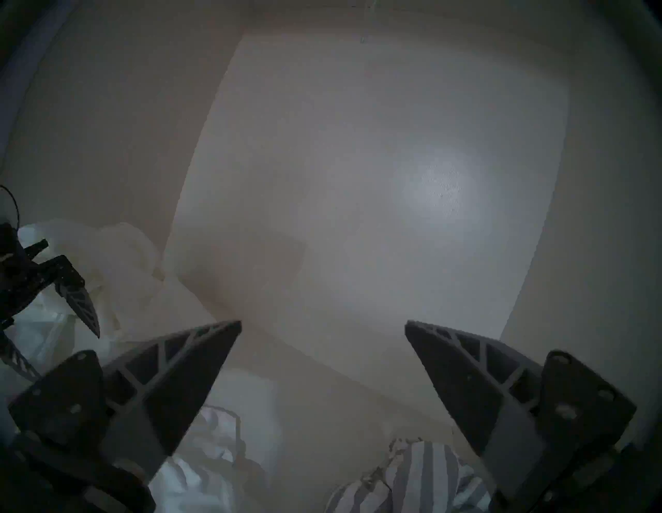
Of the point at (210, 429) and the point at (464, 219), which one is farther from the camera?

point at (464, 219)

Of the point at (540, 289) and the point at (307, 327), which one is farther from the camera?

point at (307, 327)

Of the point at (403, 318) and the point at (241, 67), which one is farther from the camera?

point at (241, 67)

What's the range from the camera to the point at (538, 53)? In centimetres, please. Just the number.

43.6

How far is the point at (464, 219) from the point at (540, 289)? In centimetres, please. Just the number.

19.6

